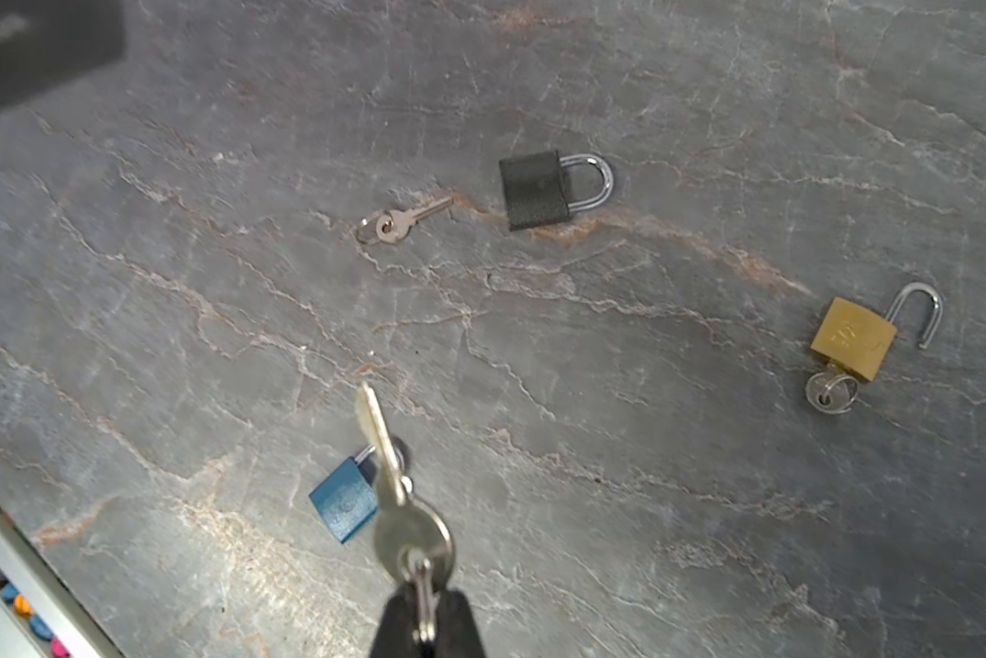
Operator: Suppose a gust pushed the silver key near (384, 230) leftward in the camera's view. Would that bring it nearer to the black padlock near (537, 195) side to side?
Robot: No.
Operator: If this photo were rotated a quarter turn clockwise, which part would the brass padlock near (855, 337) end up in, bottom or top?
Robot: Bottom.
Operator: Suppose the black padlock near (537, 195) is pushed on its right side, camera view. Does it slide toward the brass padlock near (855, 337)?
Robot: No.
